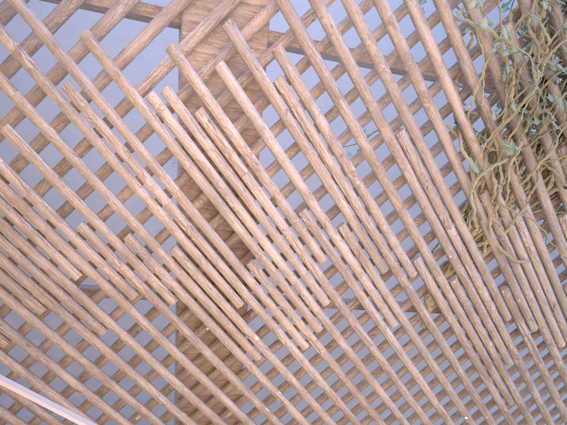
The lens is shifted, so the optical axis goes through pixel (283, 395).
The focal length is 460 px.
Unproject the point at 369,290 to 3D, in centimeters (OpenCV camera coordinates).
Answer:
(31, -38, 166)

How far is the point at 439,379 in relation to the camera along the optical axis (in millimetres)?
1912

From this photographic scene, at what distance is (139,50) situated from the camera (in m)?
1.25

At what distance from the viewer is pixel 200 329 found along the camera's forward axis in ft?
5.31

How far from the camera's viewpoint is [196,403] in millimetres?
1666

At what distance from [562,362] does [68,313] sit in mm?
2029

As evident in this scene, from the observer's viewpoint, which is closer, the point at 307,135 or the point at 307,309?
the point at 307,135

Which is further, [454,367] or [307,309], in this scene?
[454,367]

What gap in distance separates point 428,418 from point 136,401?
1.22 meters

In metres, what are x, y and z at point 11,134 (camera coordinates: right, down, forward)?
(-0.72, -0.69, 1.20)

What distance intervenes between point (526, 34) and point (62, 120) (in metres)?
1.48

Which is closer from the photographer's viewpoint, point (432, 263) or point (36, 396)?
point (36, 396)

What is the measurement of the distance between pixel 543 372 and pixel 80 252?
265 cm

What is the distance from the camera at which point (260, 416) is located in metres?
3.47

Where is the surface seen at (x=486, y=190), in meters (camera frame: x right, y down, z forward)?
(0.73, -0.73, 1.63)

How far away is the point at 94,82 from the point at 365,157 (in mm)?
817

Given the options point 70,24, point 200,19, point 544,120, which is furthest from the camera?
point 70,24

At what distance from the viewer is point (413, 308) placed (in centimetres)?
185

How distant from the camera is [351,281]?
1.62 meters

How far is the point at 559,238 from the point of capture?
1765 mm

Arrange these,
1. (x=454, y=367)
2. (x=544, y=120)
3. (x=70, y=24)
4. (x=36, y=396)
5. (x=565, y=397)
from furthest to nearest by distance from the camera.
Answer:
(x=565, y=397) > (x=70, y=24) > (x=454, y=367) > (x=544, y=120) > (x=36, y=396)

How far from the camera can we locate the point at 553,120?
1.50 meters

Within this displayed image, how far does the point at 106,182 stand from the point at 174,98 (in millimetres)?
1646
